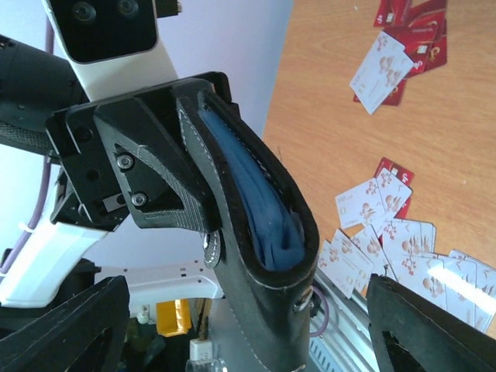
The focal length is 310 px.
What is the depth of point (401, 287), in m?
0.081
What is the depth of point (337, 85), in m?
0.499
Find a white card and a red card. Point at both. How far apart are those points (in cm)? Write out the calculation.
White card: pixel (359, 204), depth ≈ 44.7 cm
Red card: pixel (391, 13), depth ≈ 41.0 cm
Difference across the image ≈ 26.5 cm
Depth difference = 44.7 - 41.0 = 3.7 cm
Distance = √(difference across the image² + depth difference²) = √(26.5² + 3.7²) = 26.8 cm
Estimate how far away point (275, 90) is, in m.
0.678
